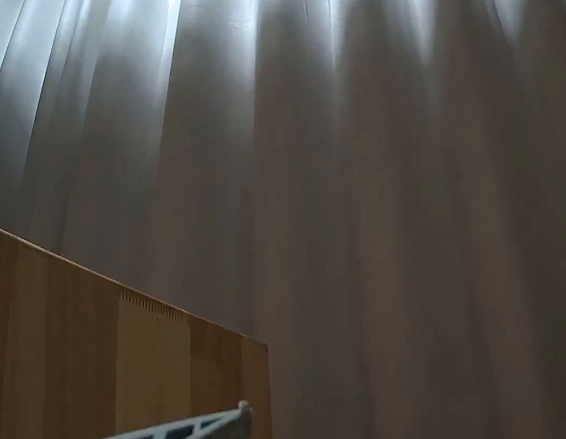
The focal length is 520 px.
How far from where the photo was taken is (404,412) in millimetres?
873

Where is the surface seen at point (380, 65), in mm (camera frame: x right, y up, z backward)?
(219, 368, -1233)

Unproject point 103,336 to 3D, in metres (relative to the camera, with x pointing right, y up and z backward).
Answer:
(-0.099, -0.063, -0.300)

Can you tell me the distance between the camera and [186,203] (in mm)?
1252

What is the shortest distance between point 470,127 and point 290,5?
0.62 metres

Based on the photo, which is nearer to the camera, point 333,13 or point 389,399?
point 389,399

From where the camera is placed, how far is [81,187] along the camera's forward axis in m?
1.36

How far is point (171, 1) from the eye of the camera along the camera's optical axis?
1.62 metres

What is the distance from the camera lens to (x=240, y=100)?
1.35 meters

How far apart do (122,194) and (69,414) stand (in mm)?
1112

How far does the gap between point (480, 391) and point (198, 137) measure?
88.0 centimetres

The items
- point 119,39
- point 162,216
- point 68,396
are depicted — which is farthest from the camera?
point 119,39

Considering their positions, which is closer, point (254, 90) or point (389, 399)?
point (389, 399)

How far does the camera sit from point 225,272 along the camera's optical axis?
1146mm

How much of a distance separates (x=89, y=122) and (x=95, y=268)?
406 millimetres

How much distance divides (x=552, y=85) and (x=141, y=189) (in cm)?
97.5

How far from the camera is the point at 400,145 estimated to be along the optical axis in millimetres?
1127

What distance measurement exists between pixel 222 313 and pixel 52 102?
796mm

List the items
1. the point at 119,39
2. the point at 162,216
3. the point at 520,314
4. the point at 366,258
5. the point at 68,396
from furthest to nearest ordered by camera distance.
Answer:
the point at 119,39, the point at 162,216, the point at 366,258, the point at 520,314, the point at 68,396

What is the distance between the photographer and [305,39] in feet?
4.46

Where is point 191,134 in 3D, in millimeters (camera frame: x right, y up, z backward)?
(-223, 204, -1334)

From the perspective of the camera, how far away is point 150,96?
4.726ft
